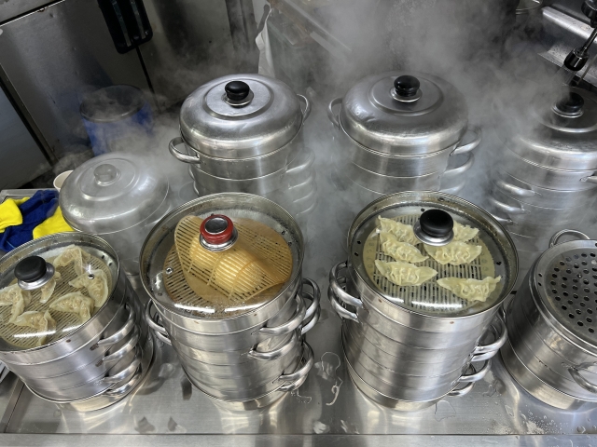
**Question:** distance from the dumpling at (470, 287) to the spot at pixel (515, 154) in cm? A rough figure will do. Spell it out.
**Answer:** Forty-five centimetres.

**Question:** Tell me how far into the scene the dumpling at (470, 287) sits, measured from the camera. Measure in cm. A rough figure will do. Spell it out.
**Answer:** Eighty-eight centimetres.

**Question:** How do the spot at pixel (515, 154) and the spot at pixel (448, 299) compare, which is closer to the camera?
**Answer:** The spot at pixel (448, 299).

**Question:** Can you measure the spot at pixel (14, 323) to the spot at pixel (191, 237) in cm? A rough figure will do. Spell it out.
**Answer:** Thirty-four centimetres.

